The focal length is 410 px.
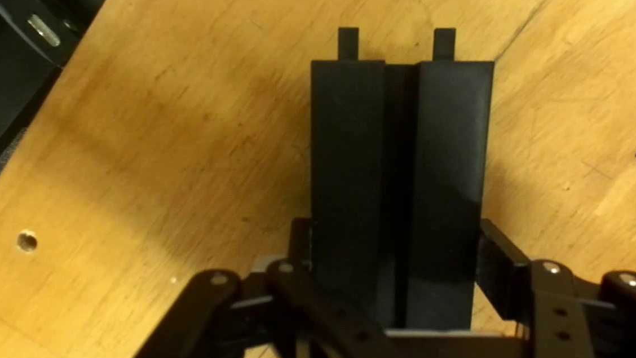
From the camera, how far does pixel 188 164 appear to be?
7.13 inches

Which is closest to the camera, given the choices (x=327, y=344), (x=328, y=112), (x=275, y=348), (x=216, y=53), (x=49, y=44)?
(x=327, y=344)

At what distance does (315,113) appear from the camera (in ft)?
0.482

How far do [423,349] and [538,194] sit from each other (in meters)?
0.121

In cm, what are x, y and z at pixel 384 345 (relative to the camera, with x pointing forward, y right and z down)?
(8.3, 1.3, 3.3)

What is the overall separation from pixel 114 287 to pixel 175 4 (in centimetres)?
12.9

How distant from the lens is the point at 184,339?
0.090 m

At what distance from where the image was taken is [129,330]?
194 mm

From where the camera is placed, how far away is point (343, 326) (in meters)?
0.089

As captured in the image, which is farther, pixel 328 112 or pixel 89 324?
pixel 89 324

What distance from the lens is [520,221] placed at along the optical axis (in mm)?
184

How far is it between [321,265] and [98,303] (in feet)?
0.366

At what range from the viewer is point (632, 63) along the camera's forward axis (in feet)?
0.567

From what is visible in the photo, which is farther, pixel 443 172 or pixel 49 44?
pixel 49 44

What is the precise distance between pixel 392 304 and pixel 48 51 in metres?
0.210

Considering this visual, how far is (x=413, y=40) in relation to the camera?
172 mm

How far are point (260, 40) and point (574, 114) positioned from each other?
0.136 m

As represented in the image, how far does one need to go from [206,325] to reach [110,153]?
4.57 inches

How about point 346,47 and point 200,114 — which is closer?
point 346,47

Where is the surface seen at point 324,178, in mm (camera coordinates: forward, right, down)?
(152, 2, 0)

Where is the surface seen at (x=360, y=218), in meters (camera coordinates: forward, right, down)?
(0.154, 0.016, 0.015)

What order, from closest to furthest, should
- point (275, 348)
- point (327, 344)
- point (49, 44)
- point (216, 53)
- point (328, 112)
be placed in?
point (327, 344) → point (275, 348) → point (328, 112) → point (216, 53) → point (49, 44)

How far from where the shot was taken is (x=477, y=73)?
0.143 meters
